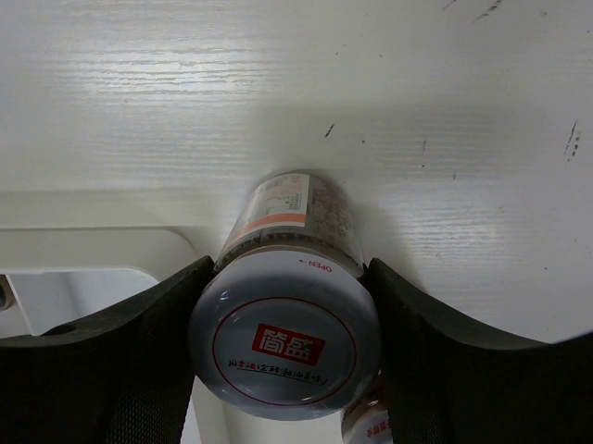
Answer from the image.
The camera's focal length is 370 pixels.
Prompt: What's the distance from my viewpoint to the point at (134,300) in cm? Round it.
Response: 10

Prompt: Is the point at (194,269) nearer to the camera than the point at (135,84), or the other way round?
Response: point at (194,269)

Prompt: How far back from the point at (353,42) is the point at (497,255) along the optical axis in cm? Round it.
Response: 4

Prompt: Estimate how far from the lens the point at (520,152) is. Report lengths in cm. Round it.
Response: 18

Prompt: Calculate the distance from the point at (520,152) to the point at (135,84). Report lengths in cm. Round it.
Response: 19

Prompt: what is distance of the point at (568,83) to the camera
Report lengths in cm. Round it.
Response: 16

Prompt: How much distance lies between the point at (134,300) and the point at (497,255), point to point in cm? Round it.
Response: 18

